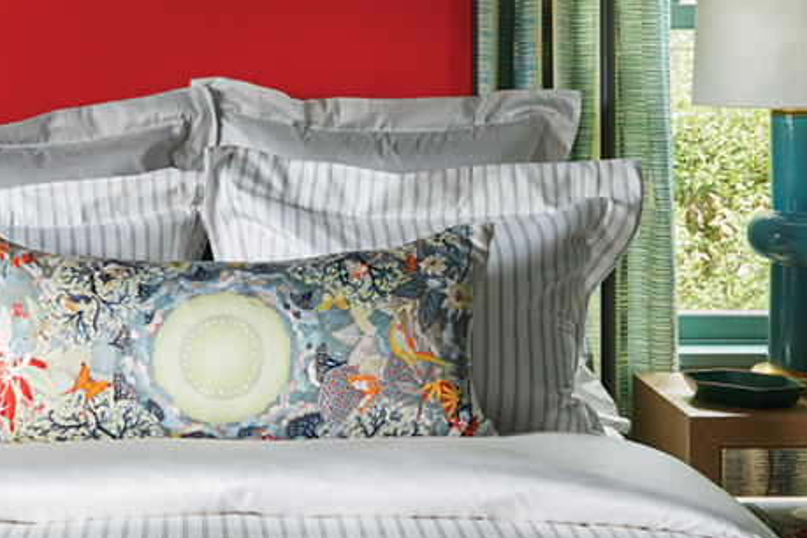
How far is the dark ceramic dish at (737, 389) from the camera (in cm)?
276.6
